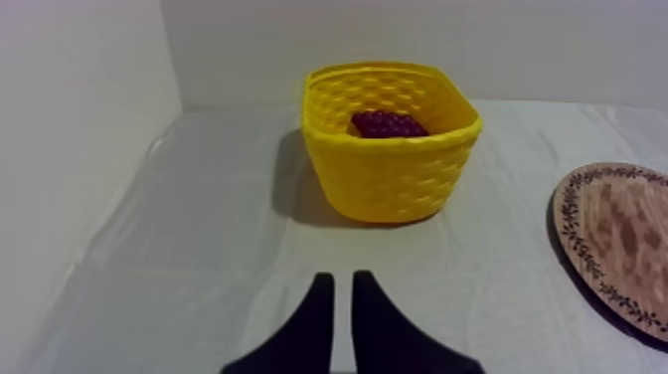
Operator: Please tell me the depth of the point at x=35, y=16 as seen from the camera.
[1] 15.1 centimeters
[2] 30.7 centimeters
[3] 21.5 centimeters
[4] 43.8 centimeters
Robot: 2
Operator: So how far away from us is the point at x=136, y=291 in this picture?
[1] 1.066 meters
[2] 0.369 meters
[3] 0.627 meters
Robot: 2
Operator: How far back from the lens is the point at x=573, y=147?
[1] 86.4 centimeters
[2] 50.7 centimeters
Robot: 2
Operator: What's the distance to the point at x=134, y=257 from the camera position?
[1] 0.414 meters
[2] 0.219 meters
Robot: 1
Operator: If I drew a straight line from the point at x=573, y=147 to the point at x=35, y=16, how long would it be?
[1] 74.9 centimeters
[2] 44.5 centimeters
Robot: 1
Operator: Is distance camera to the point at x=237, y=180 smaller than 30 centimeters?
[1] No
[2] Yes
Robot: 1
